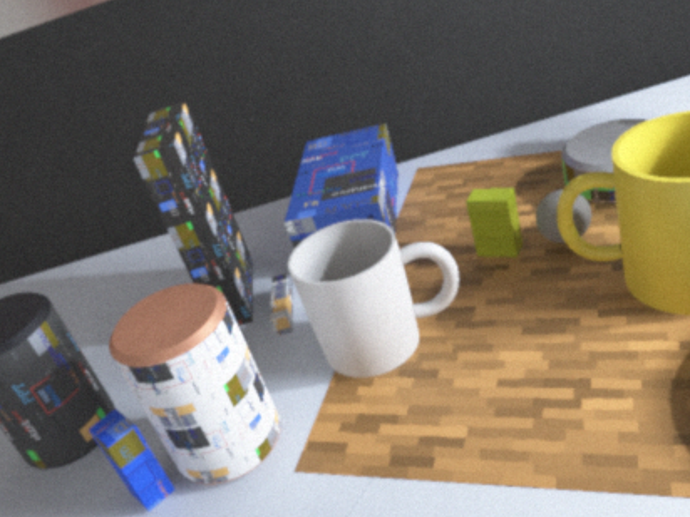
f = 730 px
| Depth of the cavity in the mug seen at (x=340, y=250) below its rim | 8 centimeters |
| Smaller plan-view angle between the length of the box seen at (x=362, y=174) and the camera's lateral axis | 85 degrees |
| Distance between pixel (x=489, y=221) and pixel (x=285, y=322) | 17 centimeters |
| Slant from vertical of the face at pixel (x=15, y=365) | 0 degrees |
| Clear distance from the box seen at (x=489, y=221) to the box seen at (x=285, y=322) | 15 centimeters |
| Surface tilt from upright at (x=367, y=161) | 90 degrees |
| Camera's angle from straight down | 59 degrees |
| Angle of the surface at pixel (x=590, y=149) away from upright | 90 degrees |
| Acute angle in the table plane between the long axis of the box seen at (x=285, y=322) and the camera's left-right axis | 87 degrees |
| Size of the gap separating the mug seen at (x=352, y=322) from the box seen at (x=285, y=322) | 4 centimeters |
